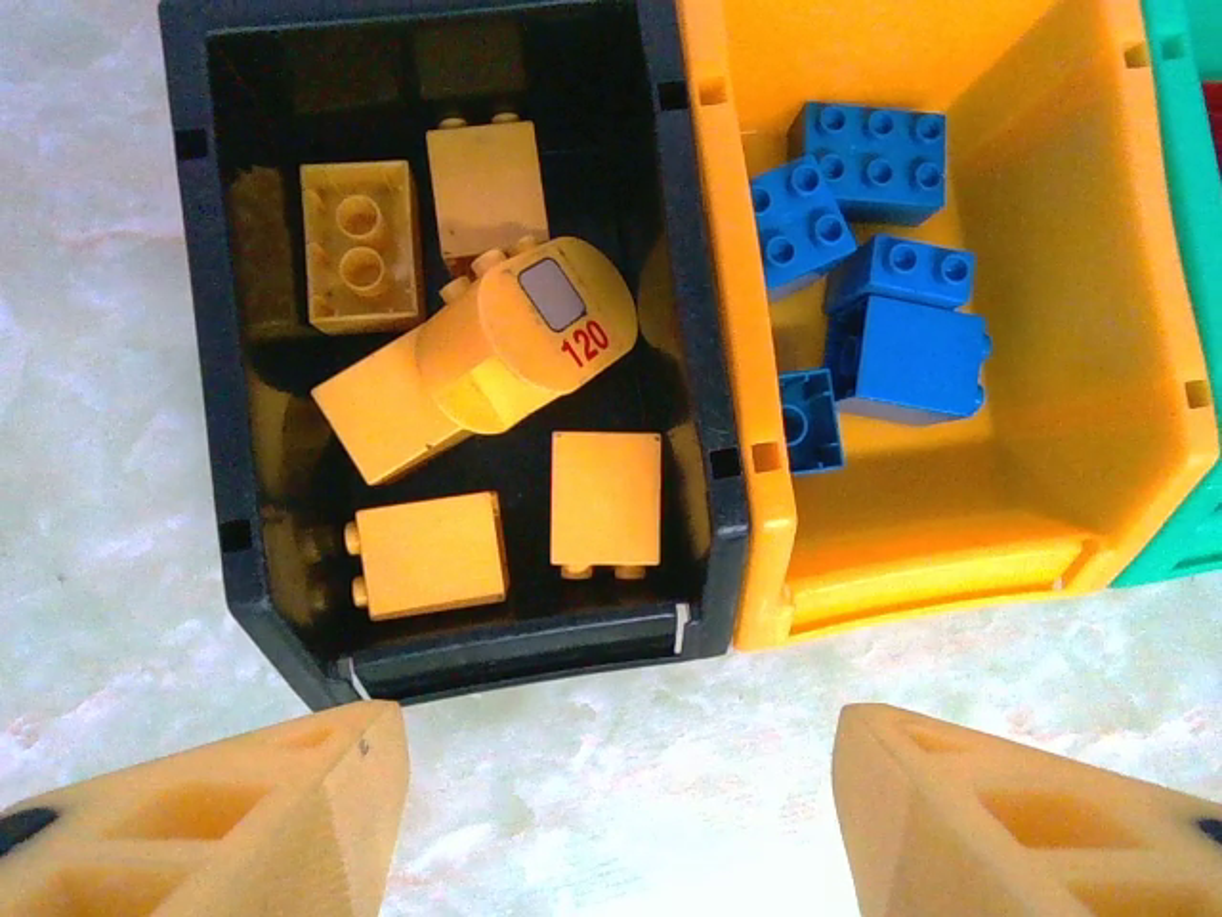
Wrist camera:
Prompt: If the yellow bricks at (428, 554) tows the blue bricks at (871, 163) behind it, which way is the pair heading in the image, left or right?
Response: Left

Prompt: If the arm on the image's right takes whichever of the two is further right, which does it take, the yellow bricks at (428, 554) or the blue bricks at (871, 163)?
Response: The blue bricks

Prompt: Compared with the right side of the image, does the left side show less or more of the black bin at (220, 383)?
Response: More

